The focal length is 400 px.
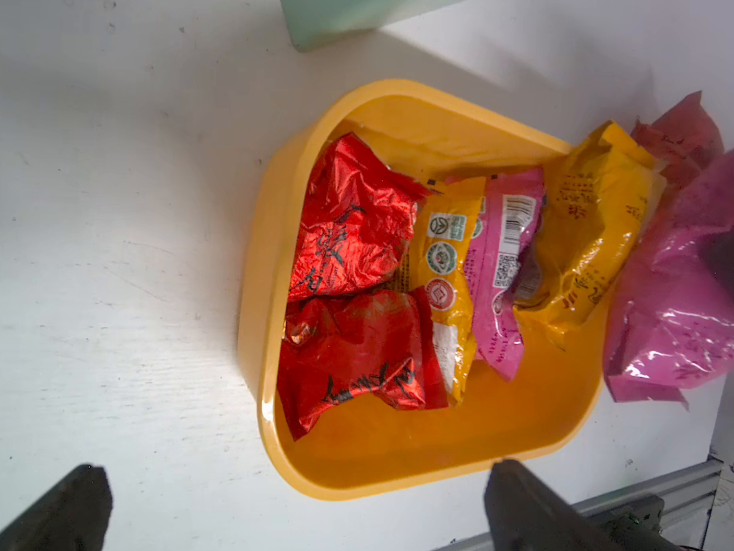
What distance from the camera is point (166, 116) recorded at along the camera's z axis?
160 mm

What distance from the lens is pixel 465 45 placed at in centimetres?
25.4

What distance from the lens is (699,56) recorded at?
431mm

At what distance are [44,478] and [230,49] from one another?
0.641 ft

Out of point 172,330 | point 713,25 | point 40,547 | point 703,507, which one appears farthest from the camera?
point 703,507

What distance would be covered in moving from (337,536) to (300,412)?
13.4 centimetres

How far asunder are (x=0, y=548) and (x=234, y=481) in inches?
6.56

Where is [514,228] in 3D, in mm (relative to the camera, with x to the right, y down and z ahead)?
(75, -24, 227)

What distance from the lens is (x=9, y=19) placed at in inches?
4.80

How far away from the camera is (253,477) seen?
222mm

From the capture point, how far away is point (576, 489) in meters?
0.455

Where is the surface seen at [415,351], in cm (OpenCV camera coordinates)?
(2.0, 3.1, 18.8)

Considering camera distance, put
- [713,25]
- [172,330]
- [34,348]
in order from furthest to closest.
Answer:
1. [713,25]
2. [172,330]
3. [34,348]

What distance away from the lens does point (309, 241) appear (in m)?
0.175

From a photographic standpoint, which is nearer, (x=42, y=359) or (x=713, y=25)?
(x=42, y=359)

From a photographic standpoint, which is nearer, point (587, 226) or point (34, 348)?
point (34, 348)

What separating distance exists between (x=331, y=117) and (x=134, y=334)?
0.408 feet

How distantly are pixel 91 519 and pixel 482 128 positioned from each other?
19.1 cm

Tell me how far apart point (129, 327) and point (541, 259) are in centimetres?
21.1

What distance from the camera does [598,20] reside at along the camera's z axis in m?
0.329

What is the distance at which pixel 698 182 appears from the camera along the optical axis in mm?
215

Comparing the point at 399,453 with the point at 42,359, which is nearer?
the point at 42,359

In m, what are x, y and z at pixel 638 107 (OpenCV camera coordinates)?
(0.230, -0.138, 0.385)
